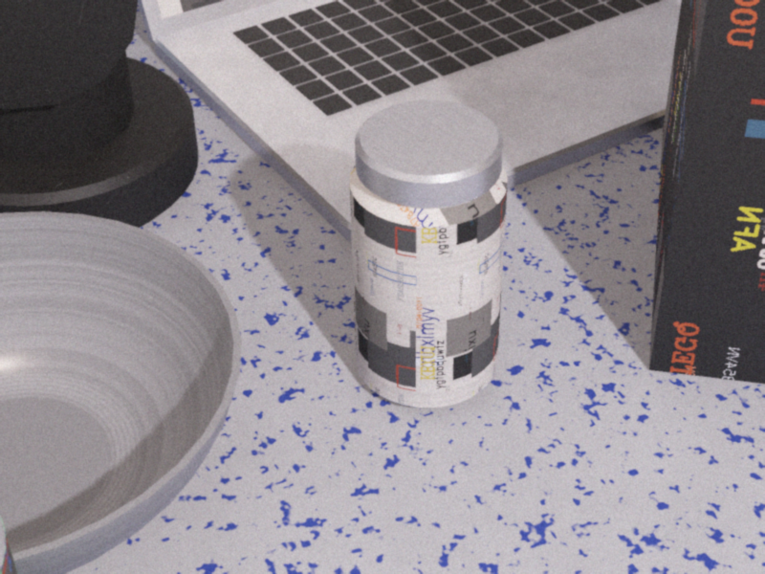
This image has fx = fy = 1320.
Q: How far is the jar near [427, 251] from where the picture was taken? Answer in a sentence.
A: The range from the camera to the jar near [427, 251] is 496 millimetres.
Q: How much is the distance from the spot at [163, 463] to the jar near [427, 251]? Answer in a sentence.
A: Going straight from the spot at [163, 463] to the jar near [427, 251] covers 134 millimetres.
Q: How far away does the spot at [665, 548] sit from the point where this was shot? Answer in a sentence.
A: The spot at [665, 548] is at a depth of 497 millimetres.
